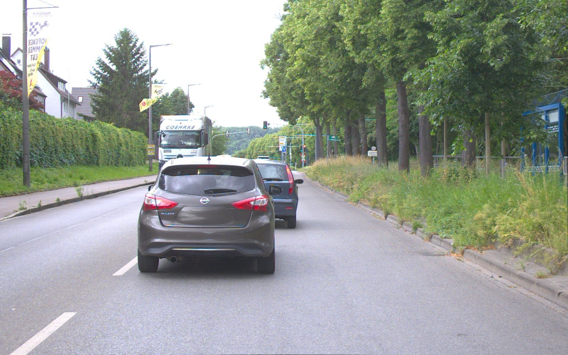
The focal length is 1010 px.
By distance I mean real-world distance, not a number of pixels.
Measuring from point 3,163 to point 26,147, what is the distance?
496 centimetres

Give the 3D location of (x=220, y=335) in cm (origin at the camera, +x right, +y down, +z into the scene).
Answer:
(-54, 140, 885)

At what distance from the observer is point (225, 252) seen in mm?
12274

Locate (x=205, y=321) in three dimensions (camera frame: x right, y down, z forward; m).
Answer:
(-0.72, 1.38, 9.53)

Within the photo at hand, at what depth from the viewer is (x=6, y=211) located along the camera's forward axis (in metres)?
28.2

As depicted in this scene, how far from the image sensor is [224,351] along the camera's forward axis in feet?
27.1

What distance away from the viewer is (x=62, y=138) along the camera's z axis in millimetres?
55458

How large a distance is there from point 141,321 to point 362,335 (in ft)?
6.94

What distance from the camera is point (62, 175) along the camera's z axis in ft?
165

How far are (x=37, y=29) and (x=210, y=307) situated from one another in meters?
32.9

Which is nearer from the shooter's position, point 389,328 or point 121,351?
point 121,351

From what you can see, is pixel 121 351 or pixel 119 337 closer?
pixel 121 351

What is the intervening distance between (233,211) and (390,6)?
799 inches

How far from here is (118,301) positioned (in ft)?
35.2

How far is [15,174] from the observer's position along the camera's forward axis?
42333 mm

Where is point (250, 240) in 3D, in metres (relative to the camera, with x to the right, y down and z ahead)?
(-0.38, 0.81, 12.31)

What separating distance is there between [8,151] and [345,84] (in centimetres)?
1644

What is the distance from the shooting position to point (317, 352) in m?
8.14

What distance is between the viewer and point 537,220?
13.9m

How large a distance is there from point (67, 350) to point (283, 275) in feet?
17.8

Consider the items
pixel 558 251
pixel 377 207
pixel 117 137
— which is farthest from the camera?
pixel 117 137

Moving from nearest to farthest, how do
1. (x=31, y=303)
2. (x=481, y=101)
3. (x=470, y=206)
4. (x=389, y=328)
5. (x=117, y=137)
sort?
1. (x=389, y=328)
2. (x=31, y=303)
3. (x=470, y=206)
4. (x=481, y=101)
5. (x=117, y=137)

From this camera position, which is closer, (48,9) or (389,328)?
(389,328)
